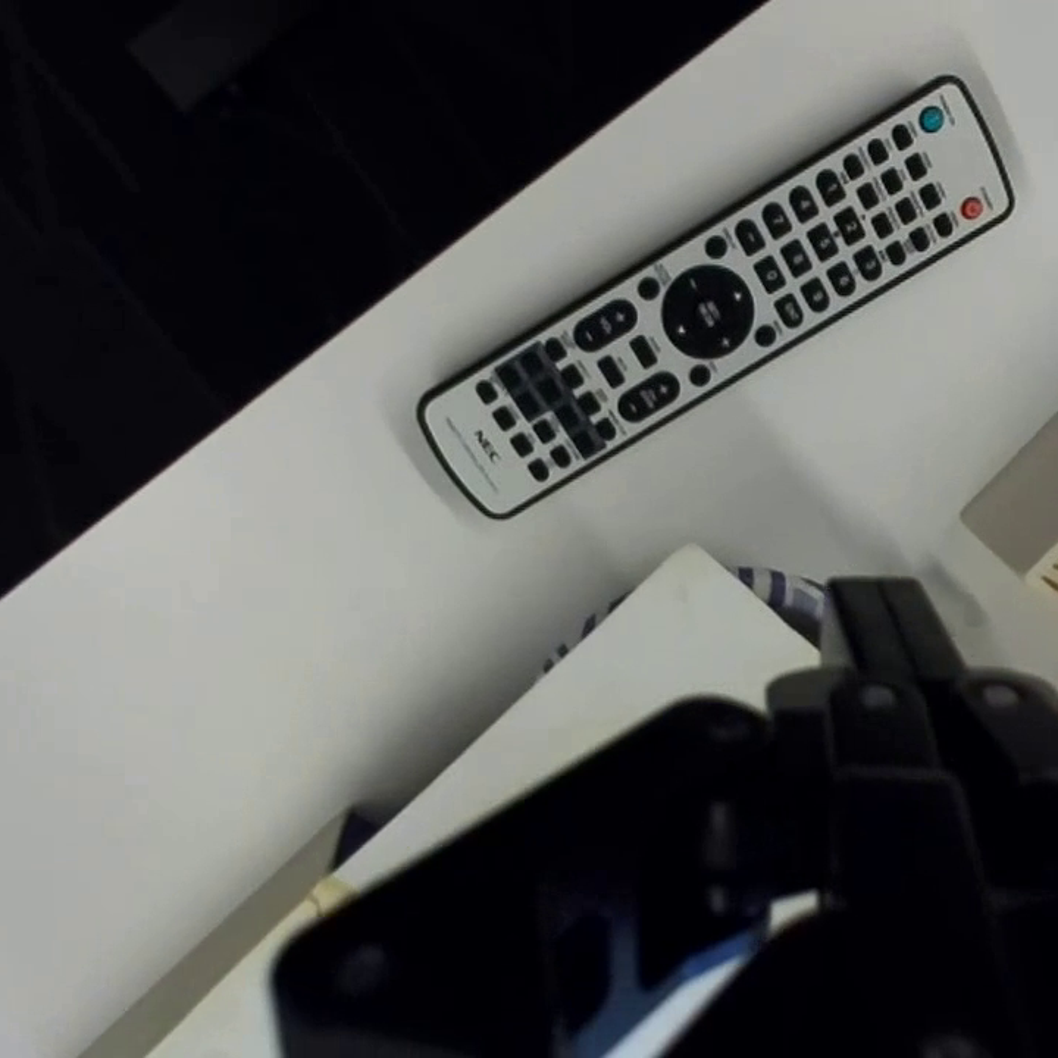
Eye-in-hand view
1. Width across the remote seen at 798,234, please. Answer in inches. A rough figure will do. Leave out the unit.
2
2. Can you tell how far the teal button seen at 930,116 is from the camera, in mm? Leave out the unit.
337
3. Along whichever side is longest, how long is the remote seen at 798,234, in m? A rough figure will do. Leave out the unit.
0.21
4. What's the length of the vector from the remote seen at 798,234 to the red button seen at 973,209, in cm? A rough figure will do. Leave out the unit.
6
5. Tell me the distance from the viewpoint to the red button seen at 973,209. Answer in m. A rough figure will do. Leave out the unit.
0.35
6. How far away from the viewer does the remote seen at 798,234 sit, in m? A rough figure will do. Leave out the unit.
0.35
